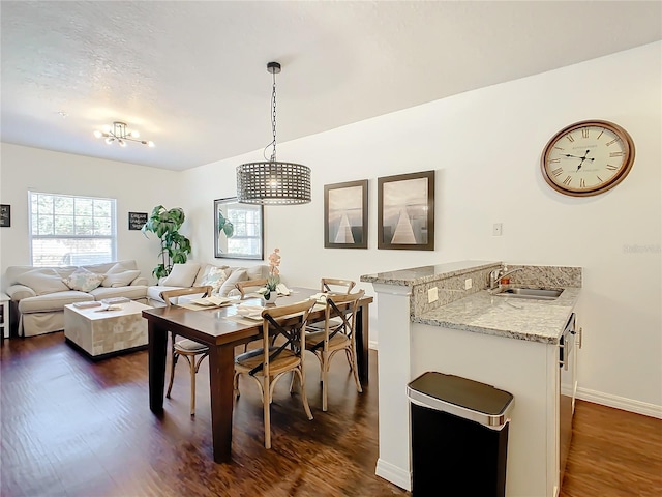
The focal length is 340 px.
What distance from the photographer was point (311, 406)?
2613mm

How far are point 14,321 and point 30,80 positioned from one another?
3373 mm

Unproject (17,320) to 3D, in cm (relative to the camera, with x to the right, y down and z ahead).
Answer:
(-421, 96, 454)

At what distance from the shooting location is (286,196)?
8.35 ft

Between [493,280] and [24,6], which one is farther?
[493,280]

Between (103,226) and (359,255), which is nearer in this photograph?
(359,255)

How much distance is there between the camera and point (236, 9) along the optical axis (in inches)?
79.0

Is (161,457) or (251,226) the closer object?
(161,457)

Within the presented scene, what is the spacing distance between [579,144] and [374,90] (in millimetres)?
1734

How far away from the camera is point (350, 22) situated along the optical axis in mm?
2133

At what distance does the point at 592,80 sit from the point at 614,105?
262 millimetres

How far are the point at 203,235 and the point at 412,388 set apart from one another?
5691 mm

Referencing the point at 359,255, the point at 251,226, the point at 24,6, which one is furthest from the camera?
the point at 251,226

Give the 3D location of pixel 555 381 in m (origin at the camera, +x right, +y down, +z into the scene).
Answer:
(0.95, 0.56, 1.43)

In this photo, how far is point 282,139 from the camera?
4.66 metres

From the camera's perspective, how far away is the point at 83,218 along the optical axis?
5.76 metres

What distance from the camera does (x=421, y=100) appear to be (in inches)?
133

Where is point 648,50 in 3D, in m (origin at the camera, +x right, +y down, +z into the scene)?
(2.26, -1.41, 2.41)

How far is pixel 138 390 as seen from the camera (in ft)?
9.52

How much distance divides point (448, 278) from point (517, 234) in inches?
52.7

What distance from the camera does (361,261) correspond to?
4043mm

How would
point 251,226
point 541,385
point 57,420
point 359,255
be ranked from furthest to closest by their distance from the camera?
1. point 251,226
2. point 359,255
3. point 57,420
4. point 541,385

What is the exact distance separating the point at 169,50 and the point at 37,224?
181 inches
